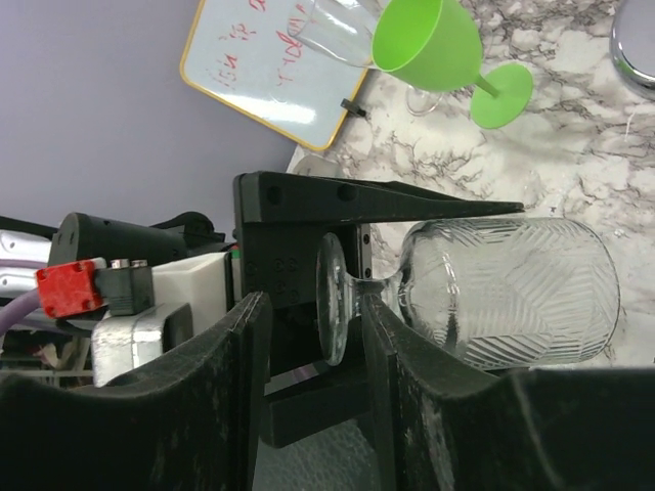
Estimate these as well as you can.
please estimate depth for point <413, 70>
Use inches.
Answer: 13.9in.
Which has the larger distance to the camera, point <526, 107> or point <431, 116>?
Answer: Point <431, 116>.
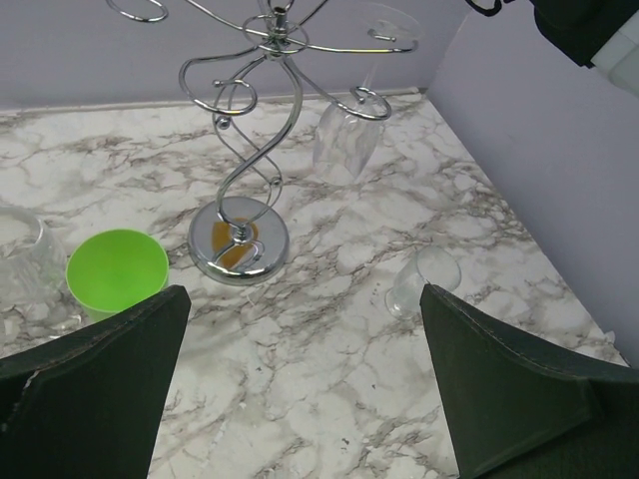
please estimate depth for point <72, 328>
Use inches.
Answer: 18.0in.
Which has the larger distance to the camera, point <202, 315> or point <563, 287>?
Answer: Point <563, 287>.
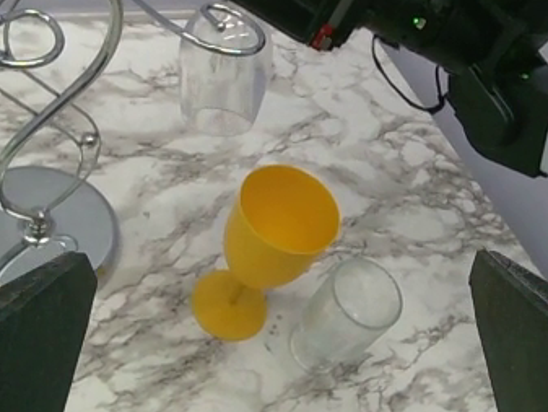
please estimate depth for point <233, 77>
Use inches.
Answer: 18.0in.
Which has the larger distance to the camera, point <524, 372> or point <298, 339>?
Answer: Point <298, 339>.
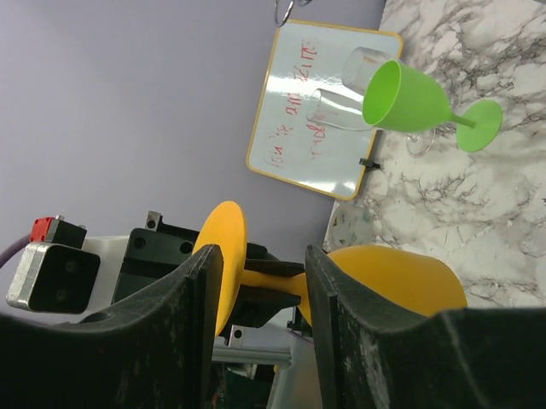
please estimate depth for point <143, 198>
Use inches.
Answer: 31.5in.
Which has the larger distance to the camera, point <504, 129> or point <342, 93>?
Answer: Point <342, 93>.
